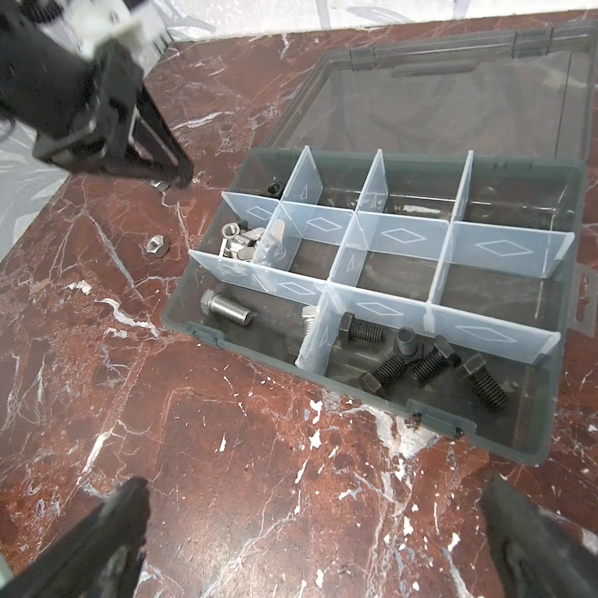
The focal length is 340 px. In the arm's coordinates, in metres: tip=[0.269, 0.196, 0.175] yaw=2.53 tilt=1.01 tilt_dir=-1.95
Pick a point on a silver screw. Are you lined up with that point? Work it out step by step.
Silver screw: at (226, 308)
Spot straight below the gripper: (389, 497)
Offset right in the picture: about -0.134 m
Offset up in the picture: about 0.150 m
Picture right, in the arm's axes = (cos(yaw), sin(yaw)) = (cos(2.53), sin(2.53)) = (-0.819, 0.574)
Picture up, in the arm's axes = (-sin(yaw), cos(yaw)) = (-0.574, -0.819)
Move = offset right * picture right + offset up * picture up = -0.134 * (-0.819, 0.574) + 0.150 * (-0.574, -0.819) = (0.024, -0.200) m
New position = tip + move = (0.269, 0.196) + (0.024, -0.200) = (0.293, -0.004) m
Distance to move = sqrt(0.024^2 + (-0.200)^2) = 0.201 m
Lined up (within 0.02 m)? 0.201 >= 0.02, so no
